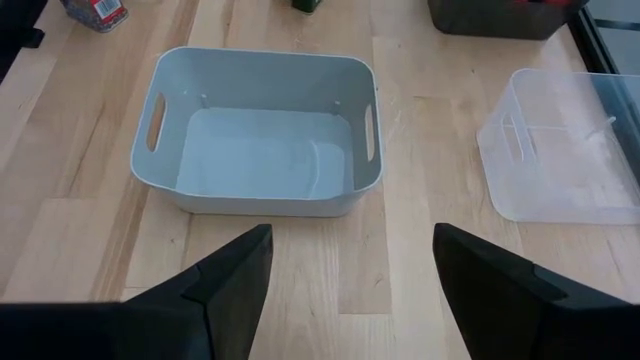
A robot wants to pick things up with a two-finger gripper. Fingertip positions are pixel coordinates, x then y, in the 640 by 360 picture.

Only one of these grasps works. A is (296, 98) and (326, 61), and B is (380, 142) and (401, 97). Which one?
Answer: A

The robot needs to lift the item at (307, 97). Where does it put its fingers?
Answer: [[251, 228], [255, 193]]

